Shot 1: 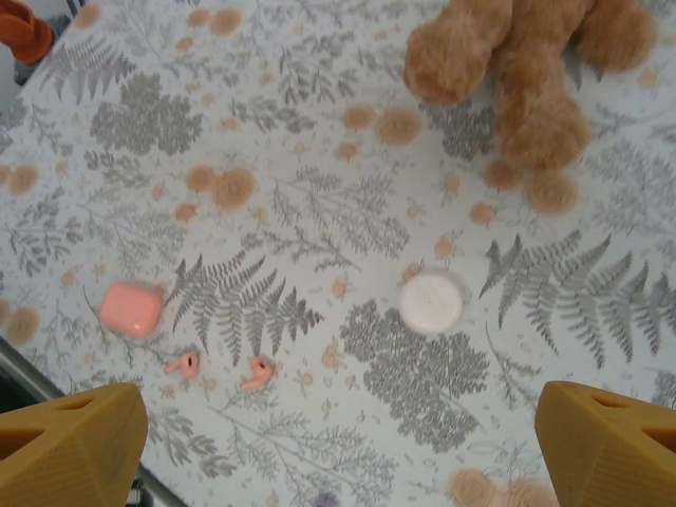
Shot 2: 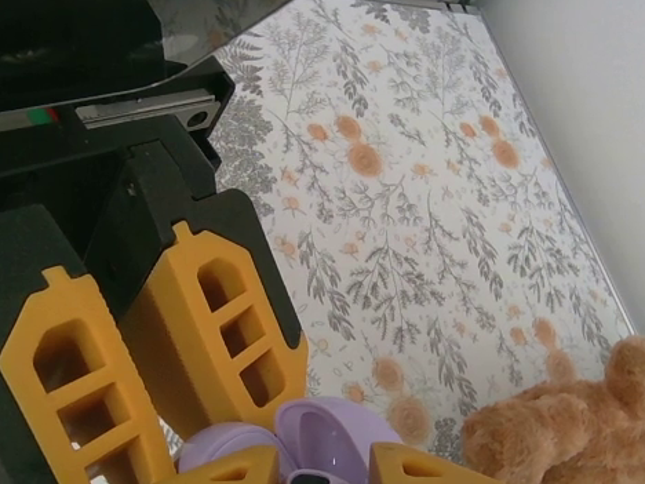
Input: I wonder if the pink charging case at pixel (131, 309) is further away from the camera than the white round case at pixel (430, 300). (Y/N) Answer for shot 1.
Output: Y
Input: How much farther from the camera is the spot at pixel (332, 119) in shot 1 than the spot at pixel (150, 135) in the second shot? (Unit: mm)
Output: 298 millimetres
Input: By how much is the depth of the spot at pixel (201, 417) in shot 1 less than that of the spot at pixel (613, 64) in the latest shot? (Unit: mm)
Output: 311 millimetres
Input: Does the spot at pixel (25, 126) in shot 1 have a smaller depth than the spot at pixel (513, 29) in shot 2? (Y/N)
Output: Y
